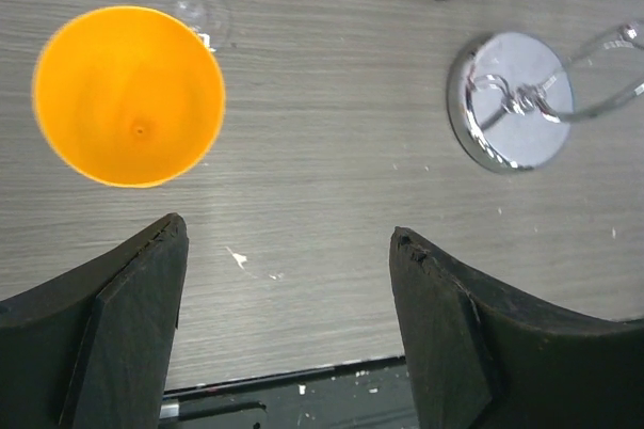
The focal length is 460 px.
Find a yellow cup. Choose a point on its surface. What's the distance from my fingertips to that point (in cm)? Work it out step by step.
Where the fingertips would meet: at (288, 231), depth ≈ 14.9 cm
Yellow cup: at (127, 82), depth ≈ 28.4 cm
Ahead = object depth − fingertip depth = 28.4 − 14.9 = 13.5 cm
Right of the fingertips ≈ -10.2 cm
Down from the fingertips ≈ -7.5 cm
Total distance = √(ahead² + right² + down²) = √(13.5² + (-10.2)² + (-7.5)²) = 18.5 cm
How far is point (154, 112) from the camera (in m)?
0.31
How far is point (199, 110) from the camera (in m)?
0.26
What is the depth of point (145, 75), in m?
0.28
